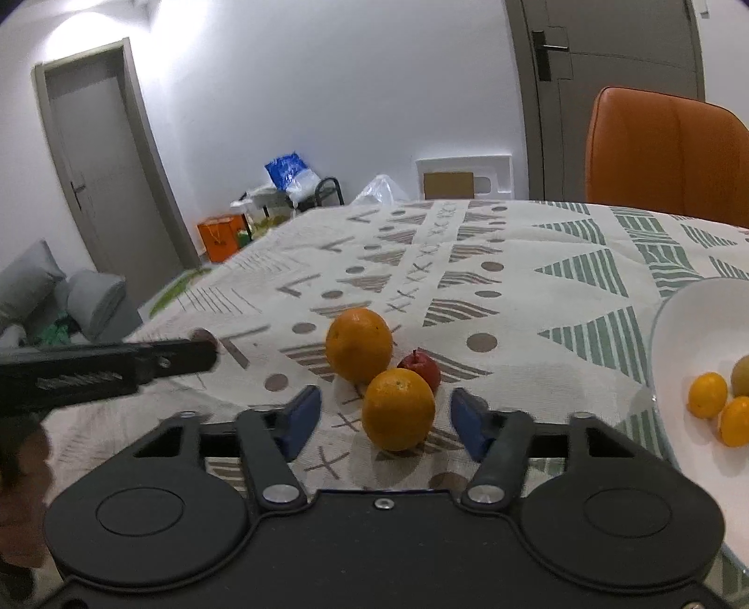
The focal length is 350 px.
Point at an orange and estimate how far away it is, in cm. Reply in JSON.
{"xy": [399, 400], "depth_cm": 15.2}
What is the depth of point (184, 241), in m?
2.419
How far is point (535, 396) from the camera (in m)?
0.172
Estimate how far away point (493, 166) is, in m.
1.457
